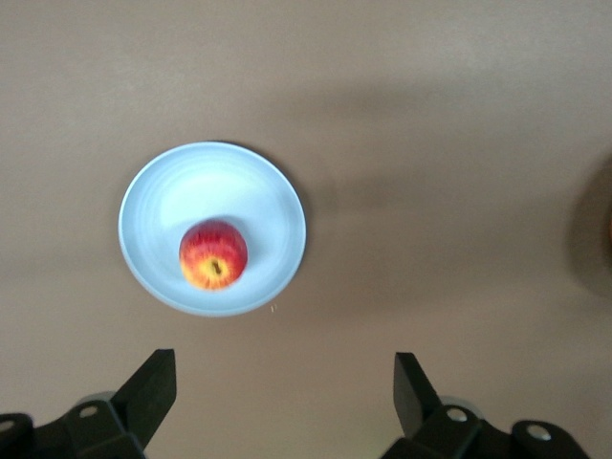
From the lens, the point at (x=504, y=271) is about 49.6 cm away.
The point at (x=232, y=44) appears at a camera distance of 36.9 cm.
Measured from the camera, the closer of the point at (x=69, y=306) and the point at (x=102, y=38) is the point at (x=102, y=38).
The camera is separated from the point at (x=185, y=205) by 41.2 cm.
The point at (x=435, y=45) has a depth from the camera of 39.1 cm.
The distance from the camera to the point at (x=86, y=197) is 40.3 cm.
